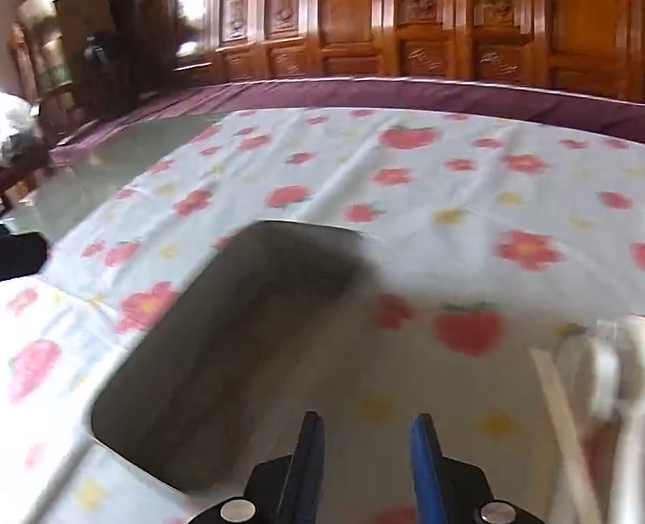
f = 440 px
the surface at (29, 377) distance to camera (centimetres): 34.4
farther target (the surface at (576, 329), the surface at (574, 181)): surface at (574, 181)
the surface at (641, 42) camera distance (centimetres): 84.2
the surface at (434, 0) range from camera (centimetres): 110.9
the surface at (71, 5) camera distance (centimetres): 148.3
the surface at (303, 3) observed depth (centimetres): 132.1
